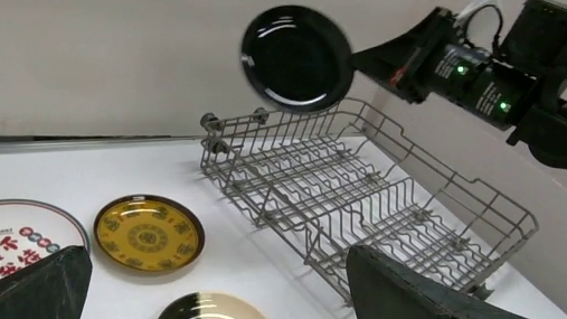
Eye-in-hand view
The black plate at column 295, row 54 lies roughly forty-five centimetres from the fingertips.
